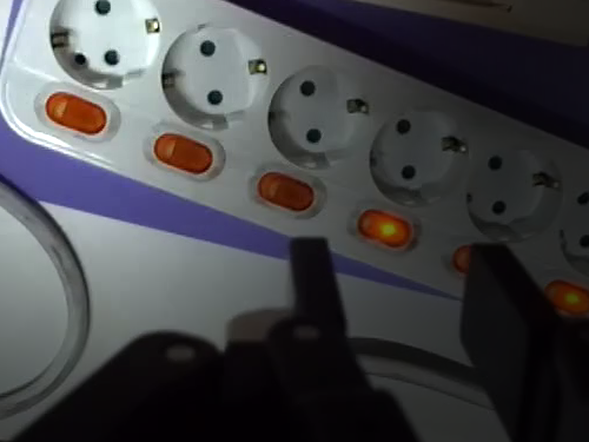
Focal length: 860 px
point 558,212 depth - 35 centimeters
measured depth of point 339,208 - 34 centimeters
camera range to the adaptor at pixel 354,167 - 33 centimeters
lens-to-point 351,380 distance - 11 centimeters
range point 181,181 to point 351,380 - 22 centimeters
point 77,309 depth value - 36 centimeters
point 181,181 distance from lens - 32 centimeters
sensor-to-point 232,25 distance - 31 centimeters
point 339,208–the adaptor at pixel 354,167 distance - 2 centimeters
